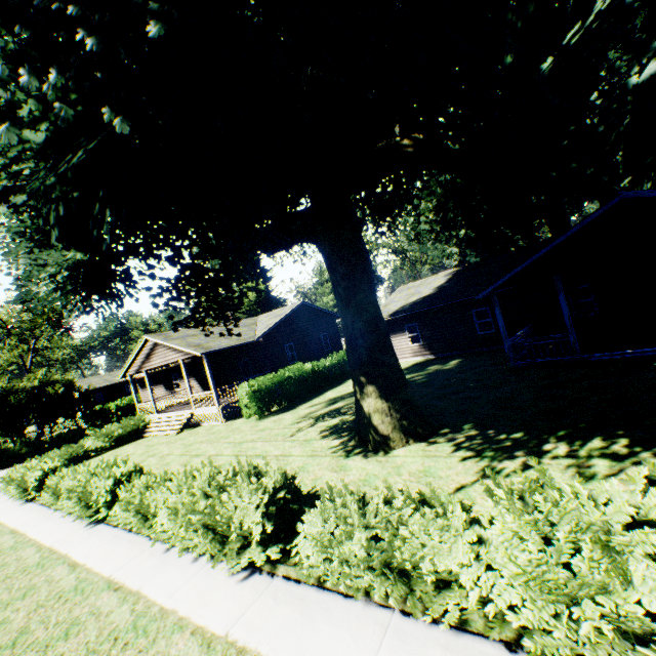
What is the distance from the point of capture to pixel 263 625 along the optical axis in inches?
186

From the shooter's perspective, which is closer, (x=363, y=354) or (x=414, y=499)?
(x=414, y=499)

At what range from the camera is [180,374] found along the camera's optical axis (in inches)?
1207

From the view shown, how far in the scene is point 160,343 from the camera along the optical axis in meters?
22.5

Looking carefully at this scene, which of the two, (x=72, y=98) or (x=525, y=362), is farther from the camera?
(x=525, y=362)

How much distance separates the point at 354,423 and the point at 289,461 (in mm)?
3253

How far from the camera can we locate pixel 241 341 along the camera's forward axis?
72.1ft

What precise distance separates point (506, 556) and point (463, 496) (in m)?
2.77

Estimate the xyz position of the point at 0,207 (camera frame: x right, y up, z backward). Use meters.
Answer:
(-9.72, 3.57, -9.73)

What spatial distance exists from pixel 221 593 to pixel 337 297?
7644mm

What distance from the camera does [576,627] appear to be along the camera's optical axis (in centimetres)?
370

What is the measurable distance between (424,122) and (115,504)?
1351 centimetres

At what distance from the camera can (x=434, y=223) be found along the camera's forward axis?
3300 cm

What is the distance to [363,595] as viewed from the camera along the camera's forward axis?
4.78 meters

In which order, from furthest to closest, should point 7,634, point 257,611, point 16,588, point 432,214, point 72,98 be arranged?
point 432,214, point 16,588, point 7,634, point 72,98, point 257,611

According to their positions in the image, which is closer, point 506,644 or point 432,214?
point 506,644

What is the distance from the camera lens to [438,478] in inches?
297

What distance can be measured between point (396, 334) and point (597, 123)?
20398 mm

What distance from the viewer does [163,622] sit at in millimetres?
5285

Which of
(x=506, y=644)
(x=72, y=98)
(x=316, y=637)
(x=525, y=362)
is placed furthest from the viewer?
(x=525, y=362)

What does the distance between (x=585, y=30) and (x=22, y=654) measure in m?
13.4

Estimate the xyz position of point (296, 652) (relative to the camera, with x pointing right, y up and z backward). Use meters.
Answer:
(-0.40, -4.15, -4.19)

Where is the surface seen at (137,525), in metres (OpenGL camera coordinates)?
(-5.05, -5.24, -8.70)
